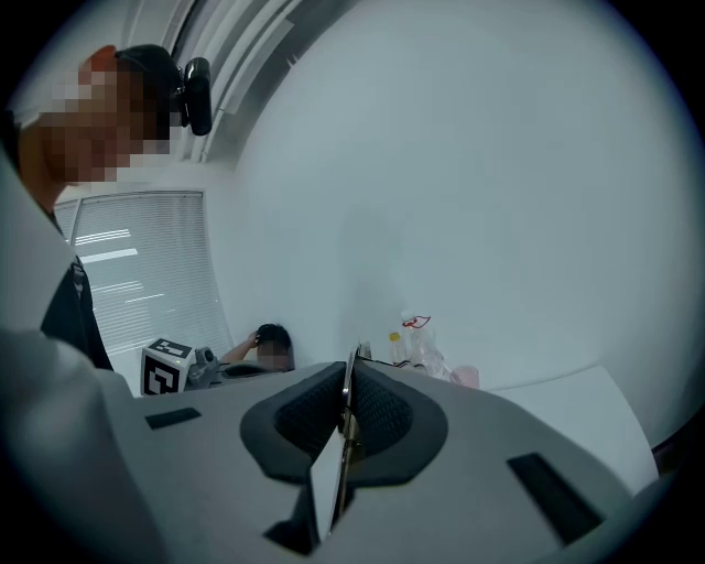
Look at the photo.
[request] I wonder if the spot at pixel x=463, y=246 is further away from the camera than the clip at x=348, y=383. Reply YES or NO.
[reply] YES
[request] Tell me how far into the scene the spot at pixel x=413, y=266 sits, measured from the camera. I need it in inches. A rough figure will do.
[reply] 14
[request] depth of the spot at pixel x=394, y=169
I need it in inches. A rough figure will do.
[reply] 13
